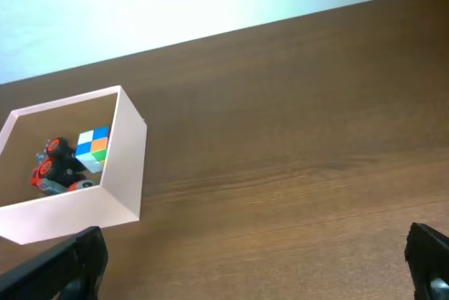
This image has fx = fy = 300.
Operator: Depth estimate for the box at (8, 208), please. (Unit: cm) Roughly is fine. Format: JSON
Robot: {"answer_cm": 36}
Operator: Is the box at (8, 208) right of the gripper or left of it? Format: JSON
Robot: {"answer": "left"}
